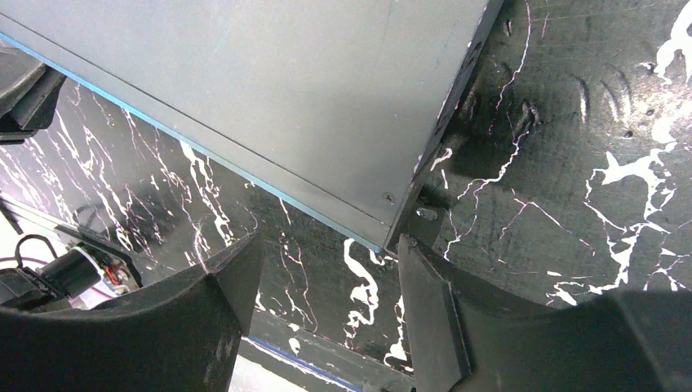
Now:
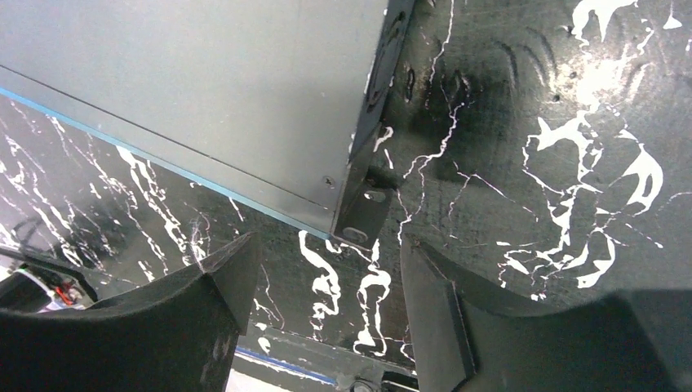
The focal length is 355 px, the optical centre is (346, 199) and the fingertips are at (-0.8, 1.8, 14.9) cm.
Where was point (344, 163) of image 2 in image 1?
[407, 182]
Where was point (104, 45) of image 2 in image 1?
[191, 54]
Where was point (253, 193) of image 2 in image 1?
[308, 199]
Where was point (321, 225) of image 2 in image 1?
[374, 238]
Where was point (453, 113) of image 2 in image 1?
[516, 141]
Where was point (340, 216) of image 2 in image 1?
[394, 231]
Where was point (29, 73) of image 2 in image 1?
[119, 73]
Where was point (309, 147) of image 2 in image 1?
[374, 163]
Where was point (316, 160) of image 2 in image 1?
[378, 176]
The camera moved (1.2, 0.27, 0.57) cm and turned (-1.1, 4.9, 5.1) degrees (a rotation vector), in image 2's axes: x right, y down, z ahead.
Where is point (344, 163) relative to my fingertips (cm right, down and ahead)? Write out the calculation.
Match in image 1: (407, 182)
Lens distortion: small
Corrected for the turn = (407, 182) rotated by (1.1, -4.9, -5.1) degrees = (374, 171)
Disparity in x = 374 − 344 = 30 px
Pixels from centre = 374 − 346 = 28 px
Depth = (focal length × move right − pixels from centre × move ahead) ÷ disparity = (355 × 1.2 − 28 × 0.57) ÷ 30 = (426 − 15.96) ÷ 30 = 410.04 ÷ 30 = 13.7 cm
Right of the camera = (x − centre x) × depth ÷ focal length = (344 − 346) × 13.7 ÷ 355 = -0.1 cm
Down from the camera = (y − centre y) × depth ÷ focal length = (163 − 199) × 13.7 ÷ 355 = -1.4 cm
Offset = (right, down, depth) − fingertips = (-0.1, -1.4, 13.7) − (-0.8, 1.8, 14.9) = (0.7, -3.2, -1.2) cm
If I closed now, would that point be between the fingertips? no
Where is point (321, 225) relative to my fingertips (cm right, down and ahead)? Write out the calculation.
Match in image 1: (374, 238)
Lens distortion: small
Corrected for the turn = (374, 238) rotated by (1.1, -4.9, -5.1) degrees = (347, 230)
Disparity in x = 347 − 321 = 26 px
Pixels from centre = 347 − 346 = 1 px
Depth = (focal length × move right − pixels from centre × move ahead) ÷ disparity = (355 × 1.2 − 1 × 0.57) ÷ 26 = (426 − 0.57) ÷ 26 = 425.43 ÷ 26 = 16.4 cm
Right of the camera = (x − centre x) × depth ÷ focal length = (321 − 346) × 16.4 ÷ 355 = -1.2 cm
Down from the camera = (y − centre y) × depth ÷ focal length = (225 − 199) × 16.4 ÷ 355 = 1.2 cm
Offset = (right, down, depth) − fingertips = (-1.2, 1.2, 16.4) − (-0.8, 1.8, 14.9) = (-0.4, -0.6, 1.5) cm
If I closed now, would that point be between the fingertips? maybe
